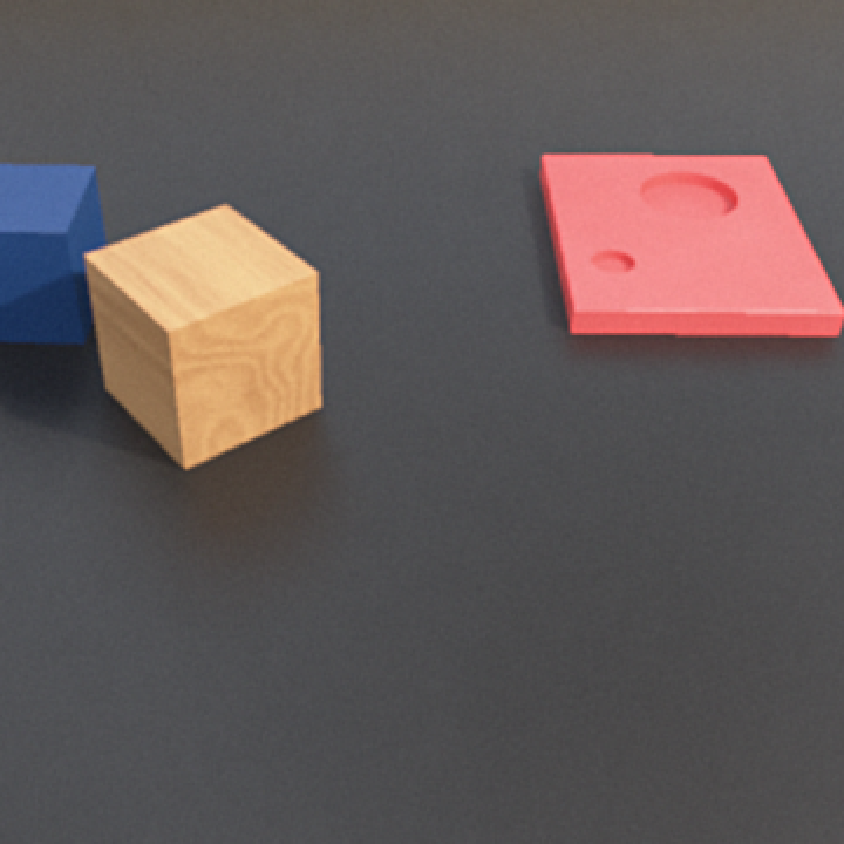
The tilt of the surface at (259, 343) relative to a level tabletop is 90 deg.
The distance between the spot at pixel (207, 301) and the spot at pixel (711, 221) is 23cm.
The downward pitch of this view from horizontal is 39 deg.
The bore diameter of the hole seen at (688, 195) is 4cm.
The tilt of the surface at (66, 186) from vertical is 90 deg.
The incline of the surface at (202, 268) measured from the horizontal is 0 deg.
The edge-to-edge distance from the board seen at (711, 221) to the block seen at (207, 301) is 10cm.
